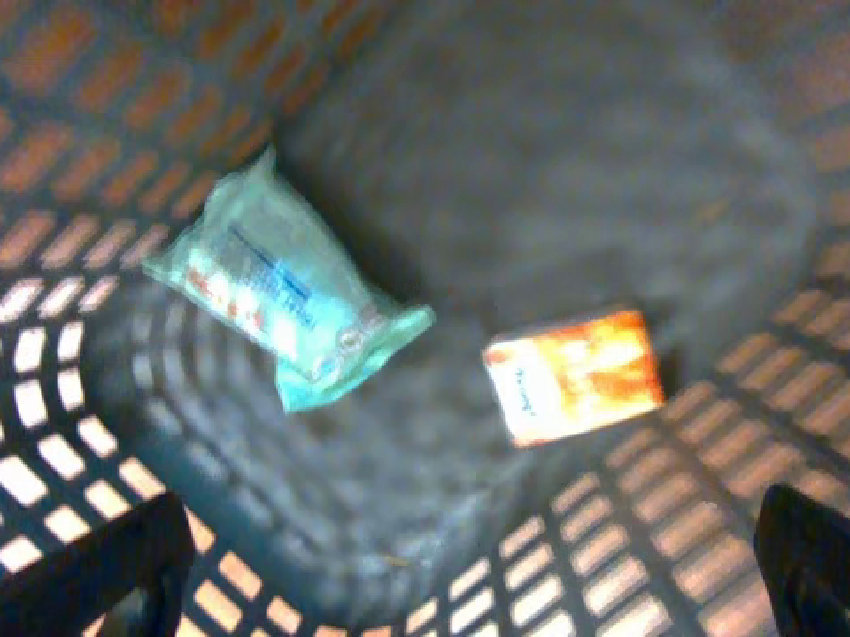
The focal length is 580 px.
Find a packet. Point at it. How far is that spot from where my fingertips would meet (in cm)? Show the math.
Where the fingertips would meet: pixel (472, 523), depth ~ 9.5 cm
Packet: pixel (257, 264), depth ~ 25.8 cm
Forward = object depth - fingertip depth = 25.8 - 9.5 = 16.3 cm
Right of the fingertips ~ -9.8 cm
Down from the fingertips ~ -5.9 cm
Distance = sqrt(forward**2 + right**2 + down**2) = sqrt(16.3**2 + (-9.8)**2 + (-5.9)**2) = 19.9 cm
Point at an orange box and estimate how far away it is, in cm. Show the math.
Pixel: (572, 370)
Edges: (499, 395), (655, 355)
Size in the image = sqrt((655 - 499)**2 + (395 - 355)**2) = 161 px
Real size ~ 7.8 cm
Depth = focal length * real size / size in the image = 580 * 7.8 / 161 = 28.1 cm
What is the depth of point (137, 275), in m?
0.289
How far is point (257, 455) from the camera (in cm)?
31.6
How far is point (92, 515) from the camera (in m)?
0.261
